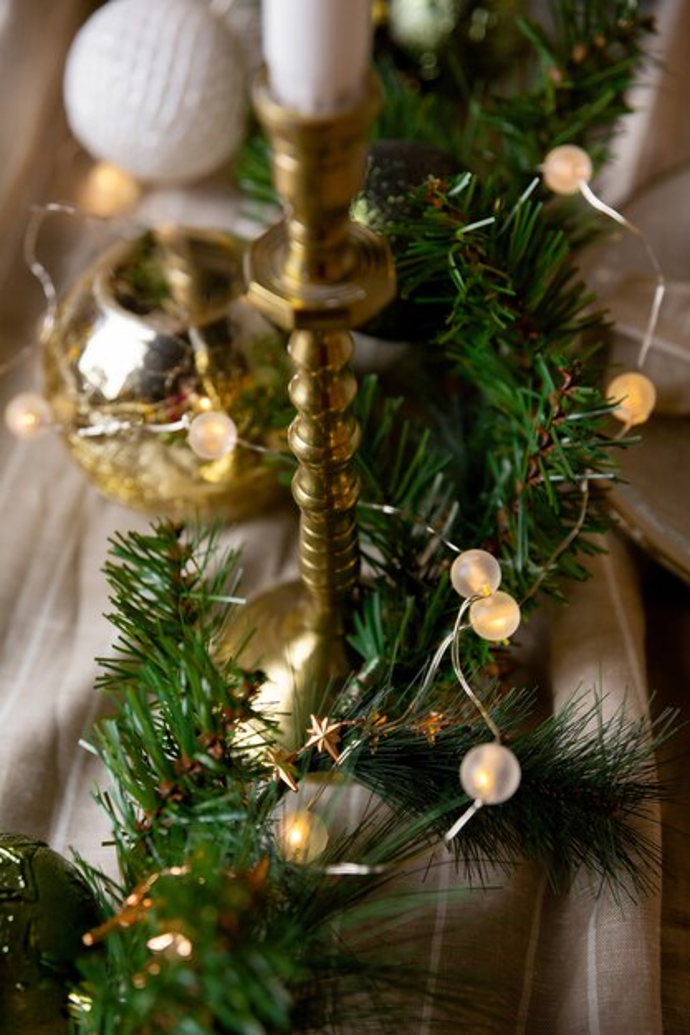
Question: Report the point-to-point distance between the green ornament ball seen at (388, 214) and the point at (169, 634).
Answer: ~14.3 centimetres

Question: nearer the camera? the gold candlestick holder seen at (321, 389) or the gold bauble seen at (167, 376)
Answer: The gold candlestick holder sits closer.

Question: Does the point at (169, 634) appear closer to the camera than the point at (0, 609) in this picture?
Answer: Yes.

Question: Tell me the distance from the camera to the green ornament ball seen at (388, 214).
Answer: I'd say 47.3 centimetres.

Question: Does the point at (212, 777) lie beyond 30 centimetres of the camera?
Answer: Yes.

